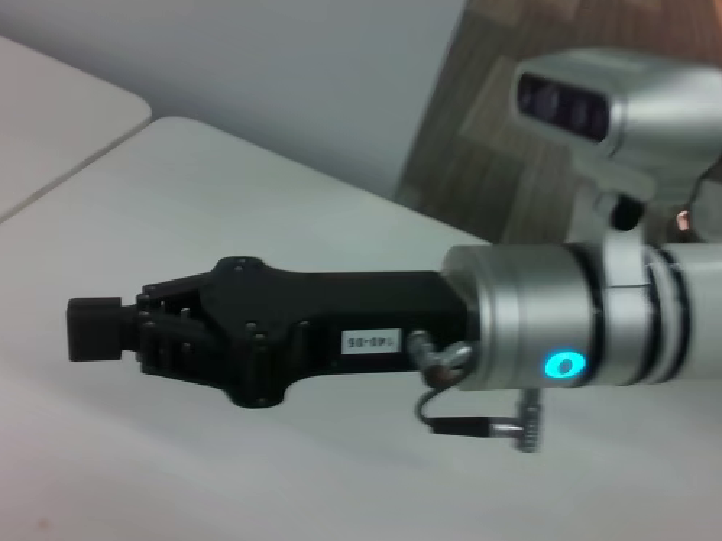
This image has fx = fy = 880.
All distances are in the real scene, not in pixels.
Q: How far is the spot at pixel x=674, y=492 from the spot at pixel x=640, y=414?
A: 60 mm.
Q: Estimate the real-world distance between the spot at pixel x=245, y=397 and the spot at pixel x=556, y=391.
A: 287 mm.
Q: Which has the larger distance to the camera, the spot at pixel x=674, y=492 or the spot at pixel x=245, y=397?
A: The spot at pixel x=674, y=492.
Q: What's the depth of the spot at pixel x=640, y=414 in this frame?
A: 551 mm.
Q: Does the spot at pixel x=115, y=31 appear deeper in the image than the spot at pixel x=83, y=255? Reply YES or NO.
A: YES.
Q: What is the depth value of the spot at pixel x=556, y=391?
A: 547 mm.
Q: Estimate depth: the spot at pixel x=417, y=430.
A: 484 mm.
